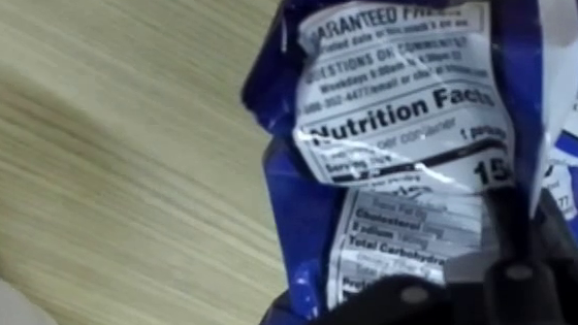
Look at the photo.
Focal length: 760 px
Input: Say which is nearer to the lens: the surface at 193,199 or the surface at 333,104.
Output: surface at 333,104
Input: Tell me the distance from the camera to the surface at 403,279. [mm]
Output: 121
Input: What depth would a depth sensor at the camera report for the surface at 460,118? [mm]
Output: 149
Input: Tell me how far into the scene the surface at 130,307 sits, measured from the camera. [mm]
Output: 368
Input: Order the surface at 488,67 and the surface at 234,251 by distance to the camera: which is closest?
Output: surface at 488,67
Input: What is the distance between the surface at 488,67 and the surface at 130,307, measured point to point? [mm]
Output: 265
